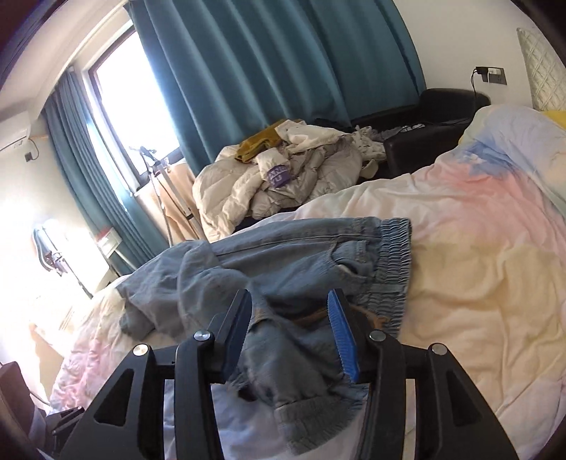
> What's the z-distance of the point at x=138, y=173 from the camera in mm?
The point at x=138, y=173 appears at a camera distance of 1476 millimetres.
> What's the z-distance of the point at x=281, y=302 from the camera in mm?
The point at x=281, y=302 appears at a camera distance of 282 millimetres.
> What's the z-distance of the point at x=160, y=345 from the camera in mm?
The point at x=160, y=345 appears at a camera distance of 346 millimetres.
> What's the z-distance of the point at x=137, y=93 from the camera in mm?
The point at x=137, y=93 appears at a camera distance of 1092 millimetres.
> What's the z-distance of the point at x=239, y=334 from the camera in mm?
The point at x=239, y=334 appears at a camera distance of 88 millimetres.
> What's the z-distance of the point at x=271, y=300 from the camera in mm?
The point at x=271, y=300 appears at a camera distance of 290 millimetres.
